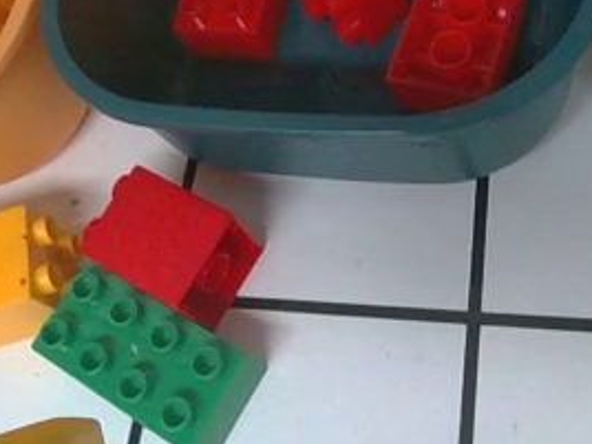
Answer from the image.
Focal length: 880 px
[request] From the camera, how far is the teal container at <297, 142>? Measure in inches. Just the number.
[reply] 9.3
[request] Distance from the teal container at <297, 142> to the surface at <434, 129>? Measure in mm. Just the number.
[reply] 44
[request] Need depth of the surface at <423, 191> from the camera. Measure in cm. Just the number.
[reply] 27.5
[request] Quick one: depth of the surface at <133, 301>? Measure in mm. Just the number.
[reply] 263
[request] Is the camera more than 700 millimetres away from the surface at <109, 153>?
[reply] no
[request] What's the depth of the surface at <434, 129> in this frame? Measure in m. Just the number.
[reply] 0.209
